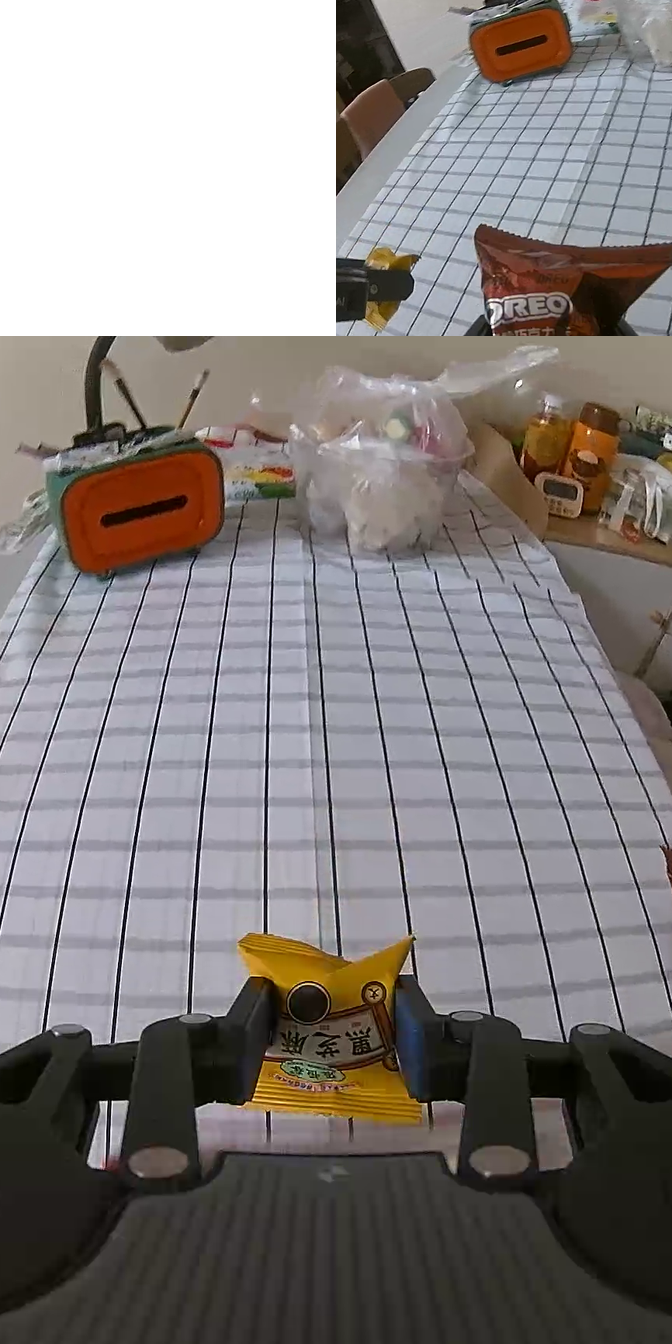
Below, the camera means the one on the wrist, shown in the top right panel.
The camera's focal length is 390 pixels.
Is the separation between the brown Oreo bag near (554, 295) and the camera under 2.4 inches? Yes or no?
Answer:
No.
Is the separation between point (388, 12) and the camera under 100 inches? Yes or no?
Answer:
Yes.
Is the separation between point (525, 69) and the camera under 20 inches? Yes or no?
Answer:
No.
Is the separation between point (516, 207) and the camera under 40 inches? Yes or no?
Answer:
Yes.
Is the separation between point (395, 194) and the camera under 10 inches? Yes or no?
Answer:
No.
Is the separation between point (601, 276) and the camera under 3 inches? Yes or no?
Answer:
No.
